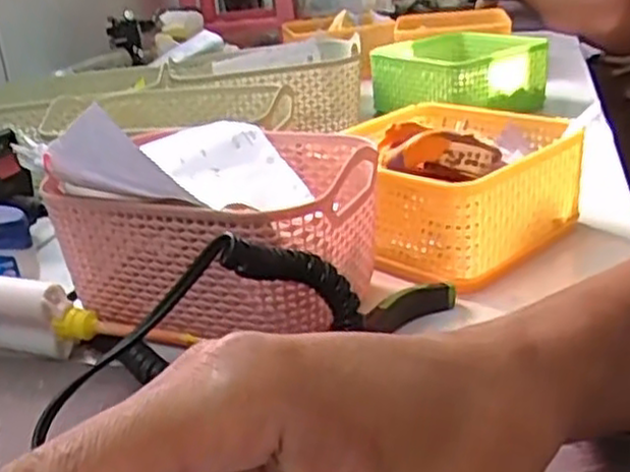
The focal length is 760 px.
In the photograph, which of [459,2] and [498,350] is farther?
[459,2]

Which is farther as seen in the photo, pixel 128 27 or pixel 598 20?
pixel 598 20

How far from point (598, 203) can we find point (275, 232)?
54.9cm

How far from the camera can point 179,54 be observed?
35.06 inches

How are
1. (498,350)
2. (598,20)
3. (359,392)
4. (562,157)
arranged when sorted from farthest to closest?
(598,20), (562,157), (498,350), (359,392)

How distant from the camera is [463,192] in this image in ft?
1.292

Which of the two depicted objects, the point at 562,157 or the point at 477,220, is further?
the point at 562,157

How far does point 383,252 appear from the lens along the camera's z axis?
44.9cm

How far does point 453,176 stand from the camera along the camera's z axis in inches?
18.83

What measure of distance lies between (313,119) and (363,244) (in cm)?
28.7

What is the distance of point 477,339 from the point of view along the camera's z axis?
198 millimetres

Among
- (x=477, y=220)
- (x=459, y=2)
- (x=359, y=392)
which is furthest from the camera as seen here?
(x=459, y=2)

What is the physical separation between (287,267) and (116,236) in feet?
0.318

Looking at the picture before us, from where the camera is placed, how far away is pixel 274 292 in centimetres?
34.7

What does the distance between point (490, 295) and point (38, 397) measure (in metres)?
0.237

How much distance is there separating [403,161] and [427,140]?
0.067 feet

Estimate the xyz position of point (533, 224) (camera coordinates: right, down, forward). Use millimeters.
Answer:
(127, -7, 450)

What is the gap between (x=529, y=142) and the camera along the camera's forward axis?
50.5cm

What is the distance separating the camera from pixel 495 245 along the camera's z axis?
42.3cm

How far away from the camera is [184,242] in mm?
352

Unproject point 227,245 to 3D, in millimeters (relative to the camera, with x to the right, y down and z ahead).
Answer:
(-36, 4, 308)

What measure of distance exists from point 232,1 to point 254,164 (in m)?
0.941

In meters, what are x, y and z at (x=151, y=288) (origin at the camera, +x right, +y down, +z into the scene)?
(-0.082, 0.026, 0.375)
